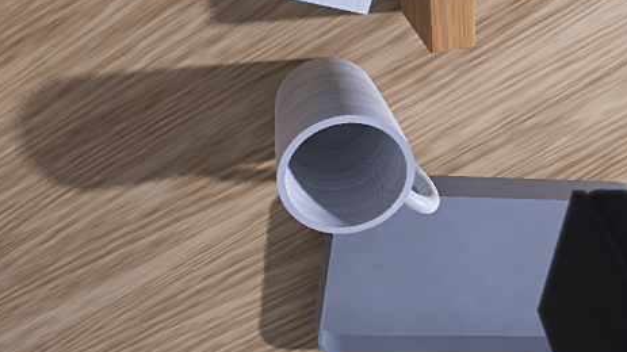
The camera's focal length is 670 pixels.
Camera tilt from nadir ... 33°
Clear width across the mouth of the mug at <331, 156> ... 2.5in
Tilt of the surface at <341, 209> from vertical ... 1°
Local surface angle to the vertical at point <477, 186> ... 0°
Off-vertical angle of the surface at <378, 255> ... 90°
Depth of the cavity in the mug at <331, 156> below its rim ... 3.0in
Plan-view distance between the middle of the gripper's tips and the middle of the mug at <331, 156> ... 5.3in
